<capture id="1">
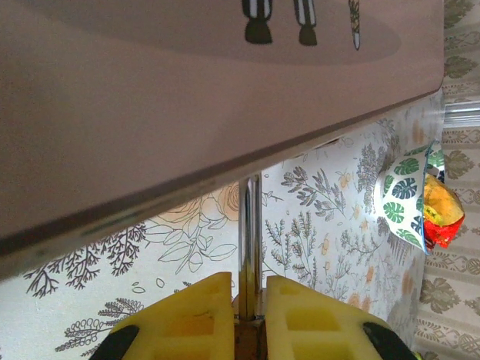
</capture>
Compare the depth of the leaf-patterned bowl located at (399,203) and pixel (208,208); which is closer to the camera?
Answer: Pixel (208,208)
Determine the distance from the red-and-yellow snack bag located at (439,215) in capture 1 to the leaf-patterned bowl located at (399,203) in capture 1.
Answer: About 6cm
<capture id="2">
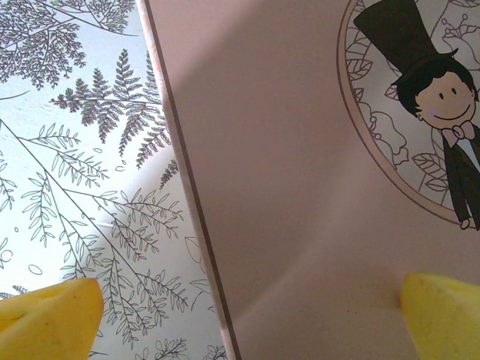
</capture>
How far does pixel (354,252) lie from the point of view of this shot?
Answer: About 11cm
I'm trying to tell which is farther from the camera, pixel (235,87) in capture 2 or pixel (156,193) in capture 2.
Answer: Pixel (156,193) in capture 2
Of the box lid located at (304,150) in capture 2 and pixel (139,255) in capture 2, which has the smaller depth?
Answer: The box lid located at (304,150) in capture 2
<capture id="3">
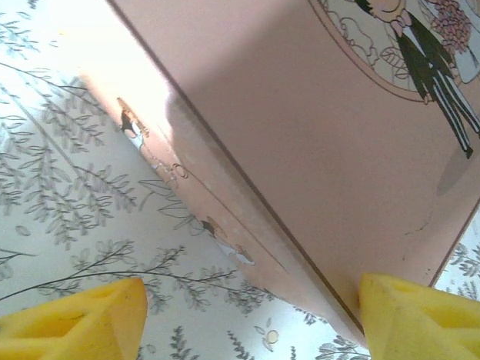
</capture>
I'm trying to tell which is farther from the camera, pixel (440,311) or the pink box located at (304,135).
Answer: The pink box located at (304,135)
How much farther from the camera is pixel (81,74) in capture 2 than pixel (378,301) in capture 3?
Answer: 10cm
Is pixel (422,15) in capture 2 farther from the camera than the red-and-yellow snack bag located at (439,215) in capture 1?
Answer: No
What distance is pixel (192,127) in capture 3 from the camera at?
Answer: About 8cm
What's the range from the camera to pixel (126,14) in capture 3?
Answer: About 8cm
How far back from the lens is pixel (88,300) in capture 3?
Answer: About 8cm
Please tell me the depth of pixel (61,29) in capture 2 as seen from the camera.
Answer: About 19cm
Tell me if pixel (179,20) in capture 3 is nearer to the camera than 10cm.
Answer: Yes
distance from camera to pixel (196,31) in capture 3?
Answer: About 8cm
